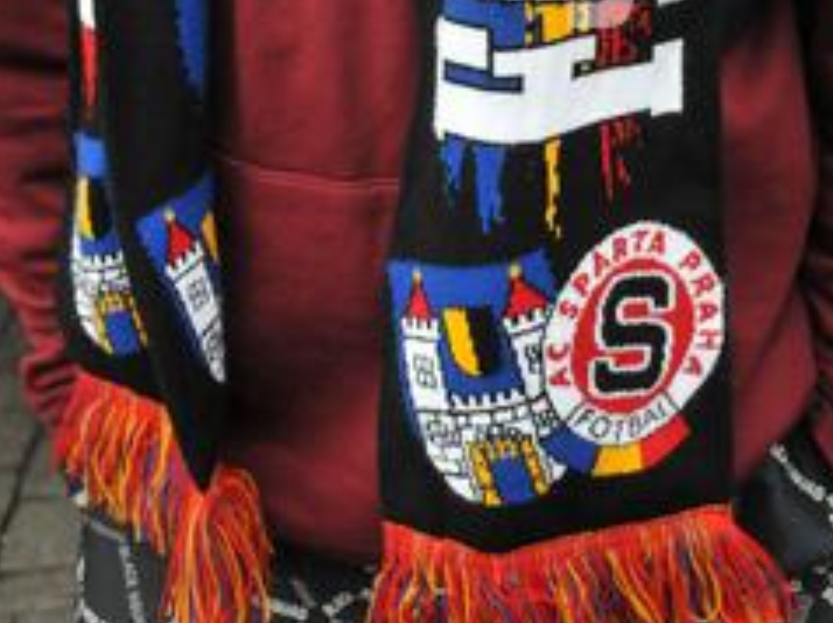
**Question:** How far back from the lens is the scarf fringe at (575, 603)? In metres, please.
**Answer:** roughly 1.32 m

